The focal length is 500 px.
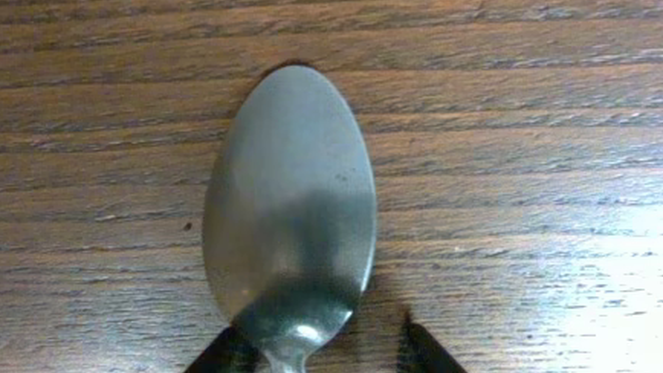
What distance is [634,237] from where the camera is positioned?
0.091 meters

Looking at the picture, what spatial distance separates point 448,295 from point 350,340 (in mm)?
21

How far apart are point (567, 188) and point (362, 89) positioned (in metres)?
0.041

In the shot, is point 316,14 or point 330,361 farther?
point 330,361

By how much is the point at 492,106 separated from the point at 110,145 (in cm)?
6.6

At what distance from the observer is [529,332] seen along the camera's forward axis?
98mm

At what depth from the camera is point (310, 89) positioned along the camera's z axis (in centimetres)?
8.0

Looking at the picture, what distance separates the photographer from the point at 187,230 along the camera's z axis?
0.297 feet

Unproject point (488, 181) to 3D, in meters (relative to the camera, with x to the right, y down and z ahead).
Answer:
(0.028, -0.001, 0.088)

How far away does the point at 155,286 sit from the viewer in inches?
3.70

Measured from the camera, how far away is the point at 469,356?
10.0 cm

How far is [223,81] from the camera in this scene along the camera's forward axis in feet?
0.268

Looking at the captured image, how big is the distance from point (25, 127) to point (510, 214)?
0.284 ft

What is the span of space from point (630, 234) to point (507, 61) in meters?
0.040

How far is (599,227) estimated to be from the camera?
3.57 inches

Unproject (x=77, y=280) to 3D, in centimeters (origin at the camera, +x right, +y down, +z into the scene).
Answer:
(-4.8, 1.8, 9.4)

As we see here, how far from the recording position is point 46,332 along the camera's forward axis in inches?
3.85

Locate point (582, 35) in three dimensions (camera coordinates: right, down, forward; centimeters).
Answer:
(4.1, -2.5, 8.0)

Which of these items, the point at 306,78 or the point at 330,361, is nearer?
the point at 306,78
